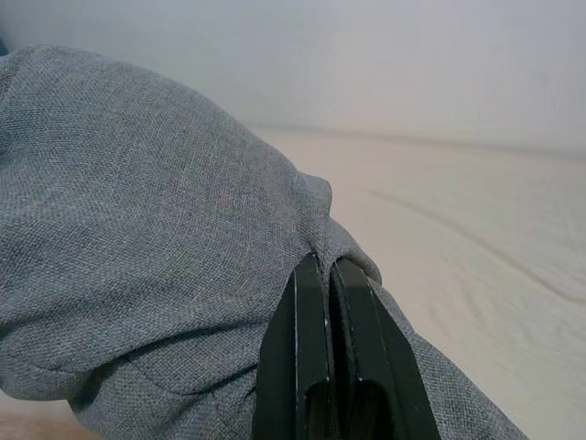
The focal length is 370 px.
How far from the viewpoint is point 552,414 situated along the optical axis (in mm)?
428

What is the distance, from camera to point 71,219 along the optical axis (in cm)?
9.7

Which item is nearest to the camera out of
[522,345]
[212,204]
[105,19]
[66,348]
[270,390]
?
[270,390]

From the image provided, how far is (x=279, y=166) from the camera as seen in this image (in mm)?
139

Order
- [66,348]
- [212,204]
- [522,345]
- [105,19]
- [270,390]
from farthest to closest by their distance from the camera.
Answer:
[105,19], [522,345], [212,204], [66,348], [270,390]

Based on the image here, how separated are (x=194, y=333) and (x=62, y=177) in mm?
58

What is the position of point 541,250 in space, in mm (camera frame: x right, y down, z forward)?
(440, 60, 649)

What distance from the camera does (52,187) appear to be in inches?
4.04

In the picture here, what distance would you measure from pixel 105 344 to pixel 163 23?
3.137 ft

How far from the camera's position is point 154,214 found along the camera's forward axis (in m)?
0.106

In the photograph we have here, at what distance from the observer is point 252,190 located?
123mm

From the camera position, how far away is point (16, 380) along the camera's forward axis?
0.093 m

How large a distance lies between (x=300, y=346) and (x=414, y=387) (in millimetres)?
22

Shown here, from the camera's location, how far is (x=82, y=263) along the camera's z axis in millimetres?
93

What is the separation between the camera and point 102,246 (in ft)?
0.315

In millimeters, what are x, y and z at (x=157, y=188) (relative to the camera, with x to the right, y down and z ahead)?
(-40, -8, 110)

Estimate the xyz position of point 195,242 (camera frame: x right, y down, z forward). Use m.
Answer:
(-0.028, 0.007, 0.106)

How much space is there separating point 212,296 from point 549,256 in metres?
0.717

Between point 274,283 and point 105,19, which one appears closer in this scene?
point 274,283

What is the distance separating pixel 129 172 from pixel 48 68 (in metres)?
0.055

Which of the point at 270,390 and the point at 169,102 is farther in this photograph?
the point at 169,102

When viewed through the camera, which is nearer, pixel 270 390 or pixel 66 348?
pixel 270 390

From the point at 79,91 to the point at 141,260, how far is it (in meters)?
0.066
